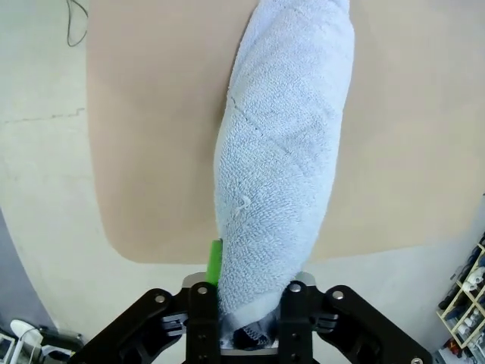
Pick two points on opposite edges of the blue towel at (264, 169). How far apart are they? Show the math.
True span ≈ 6.4 cm
Opposite edges: (215, 162), (334, 181)
Span in the image = sqrt((334 - 215)^2 + (181 - 162)^2) = 121 px
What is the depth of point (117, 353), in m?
0.07
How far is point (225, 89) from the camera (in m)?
0.23
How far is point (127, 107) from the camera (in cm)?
22.9
